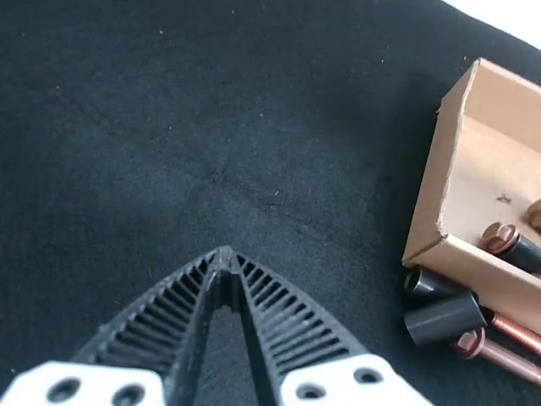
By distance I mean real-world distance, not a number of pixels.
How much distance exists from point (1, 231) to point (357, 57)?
0.278 metres

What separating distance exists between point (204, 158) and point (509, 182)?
0.208 meters

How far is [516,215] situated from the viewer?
24.9cm

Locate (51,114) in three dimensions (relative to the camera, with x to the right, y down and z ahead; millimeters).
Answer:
(-137, -55, 241)

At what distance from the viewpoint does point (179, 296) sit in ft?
0.343

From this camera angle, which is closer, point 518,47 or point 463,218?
point 463,218

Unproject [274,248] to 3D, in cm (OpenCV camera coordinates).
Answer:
(0.2, 2.6, 21.3)

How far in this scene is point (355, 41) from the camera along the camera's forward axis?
0.329 metres

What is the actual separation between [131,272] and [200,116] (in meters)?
0.116

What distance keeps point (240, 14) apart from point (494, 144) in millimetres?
228

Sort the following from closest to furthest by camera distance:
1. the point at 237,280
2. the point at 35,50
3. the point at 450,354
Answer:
the point at 237,280 → the point at 450,354 → the point at 35,50

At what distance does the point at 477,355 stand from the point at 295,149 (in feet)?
0.509

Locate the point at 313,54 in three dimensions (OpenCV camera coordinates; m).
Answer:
(0.035, -0.120, 0.312)

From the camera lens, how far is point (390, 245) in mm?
223

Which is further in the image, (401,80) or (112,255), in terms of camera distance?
(401,80)

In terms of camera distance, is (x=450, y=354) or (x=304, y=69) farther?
(x=304, y=69)

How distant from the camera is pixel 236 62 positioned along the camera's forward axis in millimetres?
294

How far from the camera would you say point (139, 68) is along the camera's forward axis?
275 millimetres

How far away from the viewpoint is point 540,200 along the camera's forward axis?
0.809 feet

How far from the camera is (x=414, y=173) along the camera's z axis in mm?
256

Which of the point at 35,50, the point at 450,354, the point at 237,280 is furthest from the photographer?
the point at 35,50

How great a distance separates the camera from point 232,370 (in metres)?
0.175

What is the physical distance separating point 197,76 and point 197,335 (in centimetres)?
22.3
